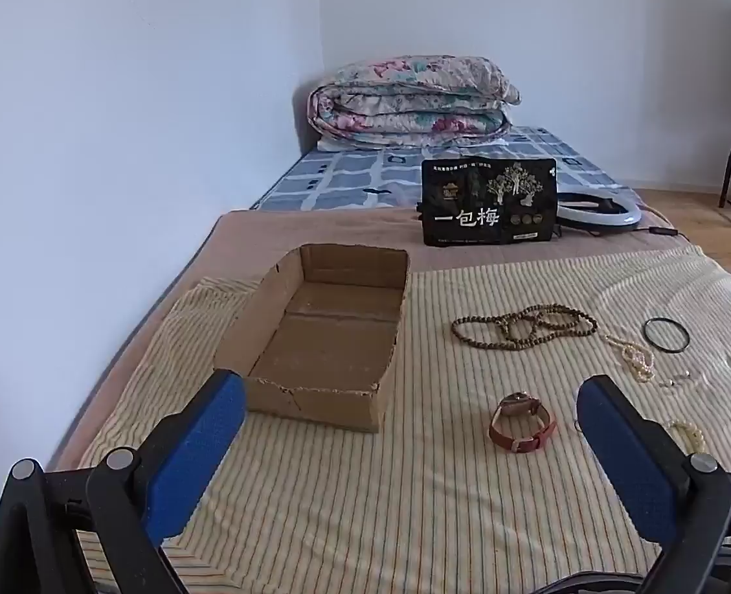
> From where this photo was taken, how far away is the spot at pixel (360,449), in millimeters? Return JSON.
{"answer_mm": 354}
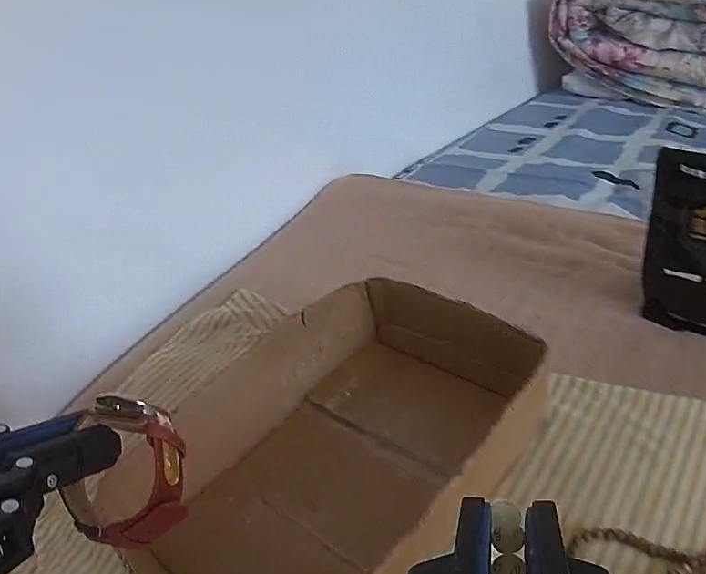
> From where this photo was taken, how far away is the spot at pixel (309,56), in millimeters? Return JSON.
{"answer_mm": 660}
